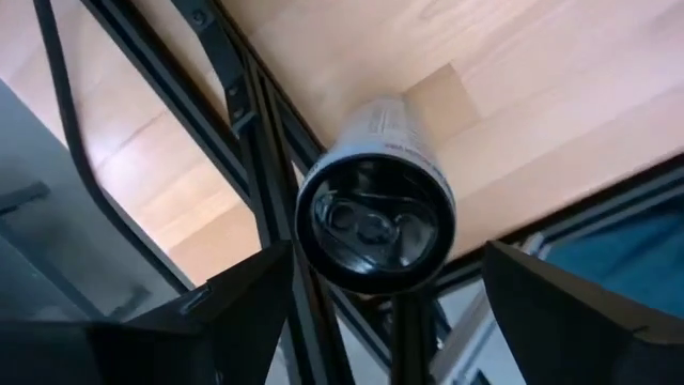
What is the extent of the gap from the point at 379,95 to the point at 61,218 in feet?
4.675

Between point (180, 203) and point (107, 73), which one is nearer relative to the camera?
point (107, 73)

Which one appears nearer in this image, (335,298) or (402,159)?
(402,159)

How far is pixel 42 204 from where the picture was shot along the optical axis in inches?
47.33

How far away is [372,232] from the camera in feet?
0.430

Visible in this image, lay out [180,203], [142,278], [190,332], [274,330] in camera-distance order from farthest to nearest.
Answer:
1. [142,278]
2. [180,203]
3. [274,330]
4. [190,332]

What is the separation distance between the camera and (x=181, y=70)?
262mm

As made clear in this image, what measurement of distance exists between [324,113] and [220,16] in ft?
0.314

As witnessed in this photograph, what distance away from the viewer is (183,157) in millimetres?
294

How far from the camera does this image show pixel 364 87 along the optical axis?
0.848 feet

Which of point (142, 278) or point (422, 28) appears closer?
point (422, 28)

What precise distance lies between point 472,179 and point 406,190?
176 millimetres

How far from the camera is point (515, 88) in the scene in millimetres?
249

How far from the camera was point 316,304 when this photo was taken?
158 millimetres

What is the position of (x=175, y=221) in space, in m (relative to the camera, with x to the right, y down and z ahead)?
(-0.159, 0.024, 0.323)

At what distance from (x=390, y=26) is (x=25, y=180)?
57.27 inches

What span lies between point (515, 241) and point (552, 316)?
25.4cm

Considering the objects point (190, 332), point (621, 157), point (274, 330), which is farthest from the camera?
point (621, 157)

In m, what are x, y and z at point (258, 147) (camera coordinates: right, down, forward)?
(-0.051, -0.029, 0.203)

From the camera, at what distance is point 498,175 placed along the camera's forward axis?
10.95 inches

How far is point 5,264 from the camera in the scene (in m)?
1.217

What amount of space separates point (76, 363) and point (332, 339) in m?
0.128

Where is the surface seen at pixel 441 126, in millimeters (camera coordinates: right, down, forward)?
(75, -53, 266)
